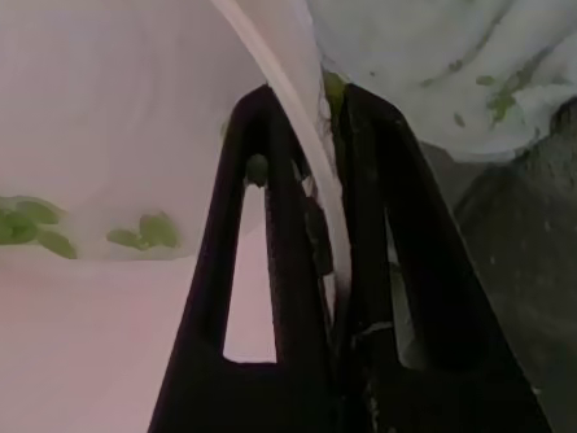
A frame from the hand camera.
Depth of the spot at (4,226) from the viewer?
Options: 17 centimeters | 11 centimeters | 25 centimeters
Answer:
17 centimeters
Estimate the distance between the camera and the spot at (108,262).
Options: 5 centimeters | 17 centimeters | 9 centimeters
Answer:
17 centimeters
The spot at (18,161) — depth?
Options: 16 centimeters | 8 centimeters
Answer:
16 centimeters
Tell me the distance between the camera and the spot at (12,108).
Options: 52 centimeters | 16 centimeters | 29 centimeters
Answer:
16 centimeters
